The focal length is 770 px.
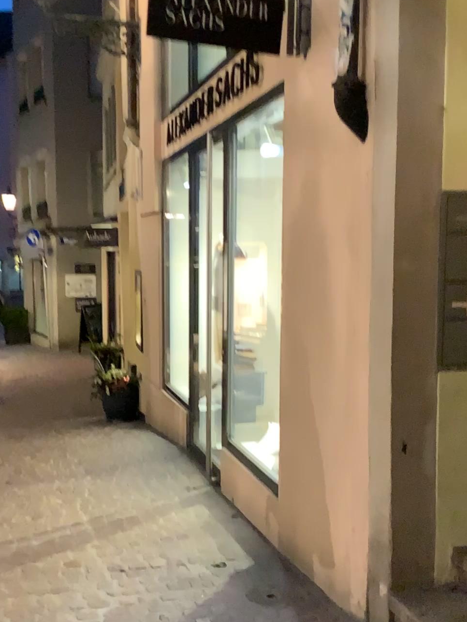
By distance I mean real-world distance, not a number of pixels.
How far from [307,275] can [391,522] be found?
3.71 feet

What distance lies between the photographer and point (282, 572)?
368 centimetres

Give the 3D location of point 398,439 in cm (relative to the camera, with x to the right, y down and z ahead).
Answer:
(62, 49, 291)

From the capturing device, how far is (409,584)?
295 centimetres

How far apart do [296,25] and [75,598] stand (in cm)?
278

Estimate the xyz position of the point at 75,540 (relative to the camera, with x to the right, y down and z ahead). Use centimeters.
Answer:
(-87, 127, 418)

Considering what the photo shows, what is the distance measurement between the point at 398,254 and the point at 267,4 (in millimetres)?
1409

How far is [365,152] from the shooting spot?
2.95 m

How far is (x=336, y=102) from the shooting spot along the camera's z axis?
118 inches

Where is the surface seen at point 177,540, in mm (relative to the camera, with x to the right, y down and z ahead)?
(-311, 1268, 4196)

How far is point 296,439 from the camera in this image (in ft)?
11.7

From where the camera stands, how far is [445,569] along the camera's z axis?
2.95 m

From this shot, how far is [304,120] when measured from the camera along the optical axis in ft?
11.2

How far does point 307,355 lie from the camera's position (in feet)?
11.5

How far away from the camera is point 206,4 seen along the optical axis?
3375mm
